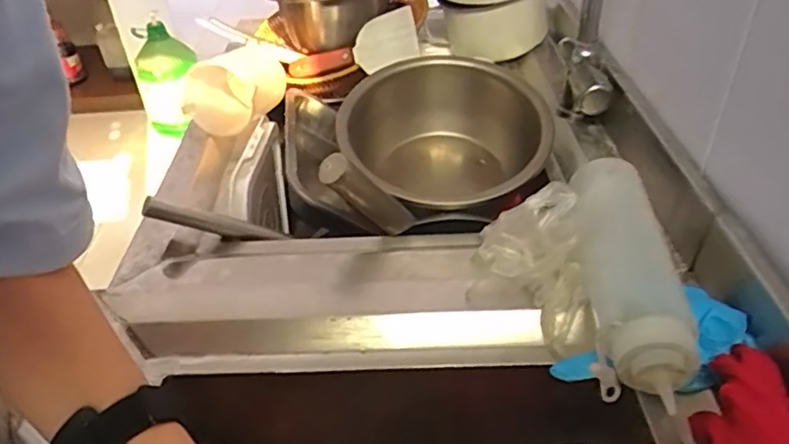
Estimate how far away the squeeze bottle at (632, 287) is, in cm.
48.9
